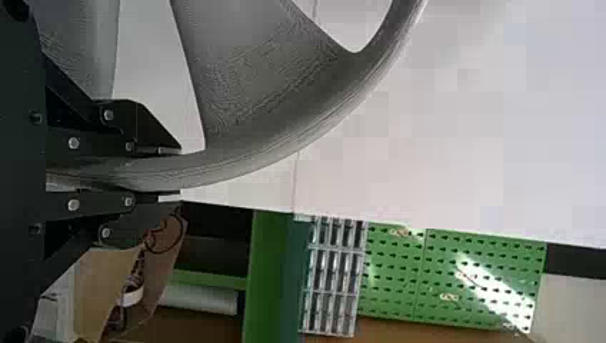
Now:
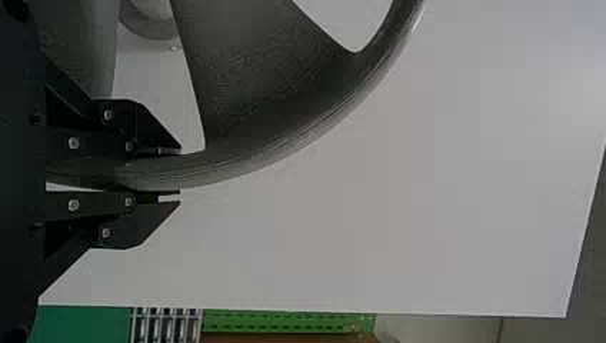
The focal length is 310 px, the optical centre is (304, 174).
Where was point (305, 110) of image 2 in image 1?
moved
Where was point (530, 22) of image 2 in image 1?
out of view
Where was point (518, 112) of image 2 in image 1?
out of view
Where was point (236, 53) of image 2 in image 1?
moved
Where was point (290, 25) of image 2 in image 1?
moved
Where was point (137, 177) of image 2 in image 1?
on the gripper
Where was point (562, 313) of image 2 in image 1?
out of view
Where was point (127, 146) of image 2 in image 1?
on the gripper
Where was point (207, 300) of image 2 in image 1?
[521, 230]
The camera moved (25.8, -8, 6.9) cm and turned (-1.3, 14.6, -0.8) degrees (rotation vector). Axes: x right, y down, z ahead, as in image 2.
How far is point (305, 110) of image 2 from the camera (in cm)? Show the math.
Match in image 1: it moved, so can't triangulate
Depth: about 13.4 cm
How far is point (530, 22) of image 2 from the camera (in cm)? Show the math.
Match in image 1: out of view, so can't triangulate
Depth: about 39.4 cm
